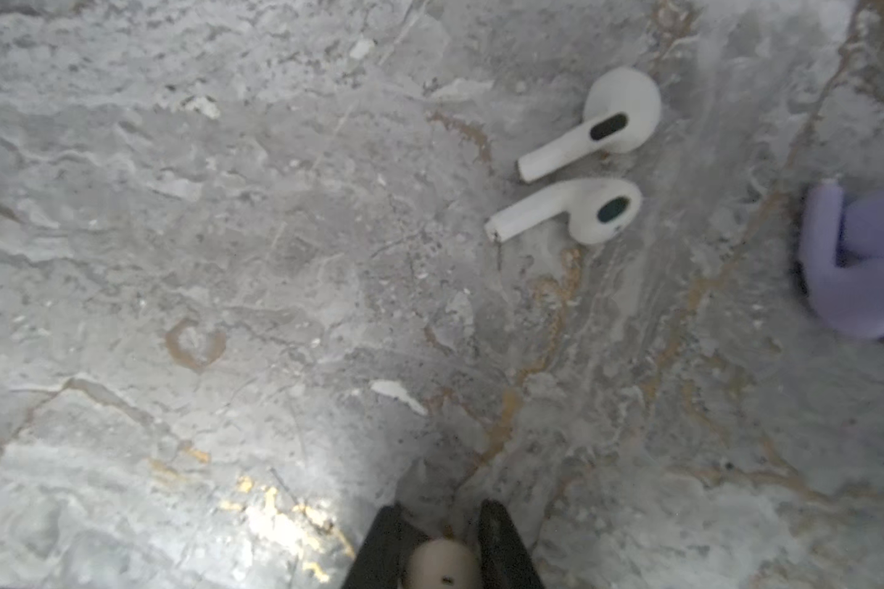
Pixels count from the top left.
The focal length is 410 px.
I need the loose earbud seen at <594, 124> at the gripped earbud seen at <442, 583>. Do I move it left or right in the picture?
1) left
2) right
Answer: 1
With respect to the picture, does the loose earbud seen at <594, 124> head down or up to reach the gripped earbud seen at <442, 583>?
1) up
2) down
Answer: 2
